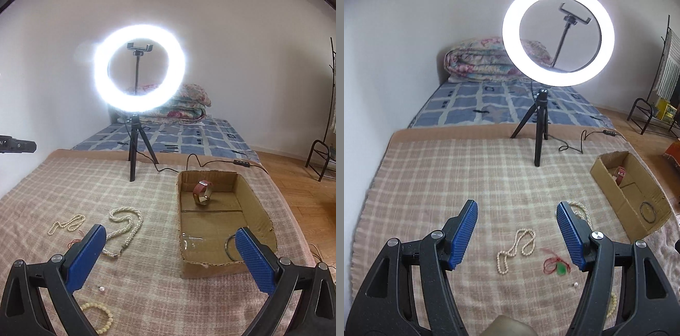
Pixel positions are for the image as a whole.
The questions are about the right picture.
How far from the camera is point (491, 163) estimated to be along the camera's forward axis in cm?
42.5

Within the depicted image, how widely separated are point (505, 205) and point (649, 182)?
44.3 centimetres

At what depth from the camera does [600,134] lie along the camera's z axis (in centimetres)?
59.4

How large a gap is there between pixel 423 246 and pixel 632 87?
2457 mm

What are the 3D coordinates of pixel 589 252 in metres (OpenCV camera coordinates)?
(0.039, 0.043, 0.065)

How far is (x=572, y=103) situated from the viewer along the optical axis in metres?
0.865

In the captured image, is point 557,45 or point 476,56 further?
point 557,45

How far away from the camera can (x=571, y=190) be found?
1.259 feet

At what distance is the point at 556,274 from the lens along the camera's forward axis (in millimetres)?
241

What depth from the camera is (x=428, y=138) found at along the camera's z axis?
47.0 cm

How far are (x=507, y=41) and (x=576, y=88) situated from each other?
5.378ft

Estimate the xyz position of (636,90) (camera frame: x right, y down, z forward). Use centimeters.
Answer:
(172.8, -106.3, 150.9)

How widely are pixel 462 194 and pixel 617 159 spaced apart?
47.1cm

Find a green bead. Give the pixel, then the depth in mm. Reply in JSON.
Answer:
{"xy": [561, 270], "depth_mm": 247}

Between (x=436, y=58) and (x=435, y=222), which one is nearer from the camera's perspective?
(x=435, y=222)

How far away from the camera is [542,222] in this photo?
1.048ft

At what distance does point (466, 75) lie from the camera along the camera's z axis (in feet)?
2.990

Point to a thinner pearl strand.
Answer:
[515,248]

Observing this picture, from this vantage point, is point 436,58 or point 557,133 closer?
point 557,133
